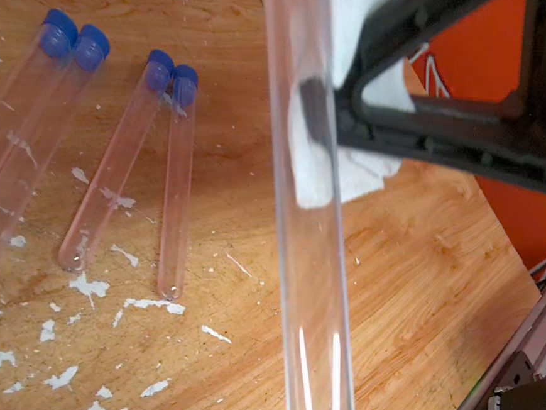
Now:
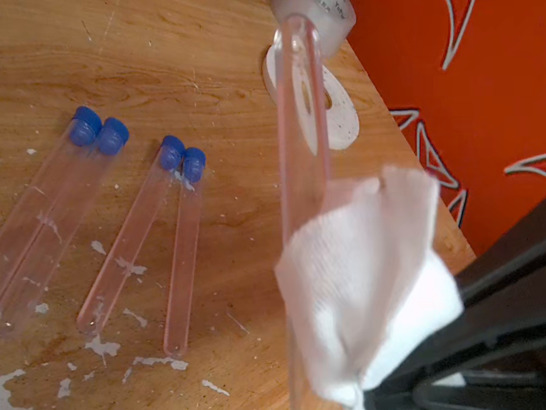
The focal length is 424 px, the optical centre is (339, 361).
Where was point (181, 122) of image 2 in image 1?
[170, 38]
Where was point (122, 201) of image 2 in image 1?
[106, 124]
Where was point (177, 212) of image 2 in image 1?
[168, 139]
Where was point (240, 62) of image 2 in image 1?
out of view
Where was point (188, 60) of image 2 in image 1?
out of view
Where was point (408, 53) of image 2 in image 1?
out of view
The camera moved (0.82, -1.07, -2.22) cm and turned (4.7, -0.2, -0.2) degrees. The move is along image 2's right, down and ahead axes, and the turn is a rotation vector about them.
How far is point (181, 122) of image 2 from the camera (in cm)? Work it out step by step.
Match in image 1: (170, 38)
Lens distortion: small, but non-square pixels can throw off triangulation
Estimated depth ≈ 34.2 cm
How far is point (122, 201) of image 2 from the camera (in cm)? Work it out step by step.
Match in image 1: (106, 124)
Lens distortion: small, but non-square pixels can throw off triangulation
Estimated depth ≈ 28.1 cm
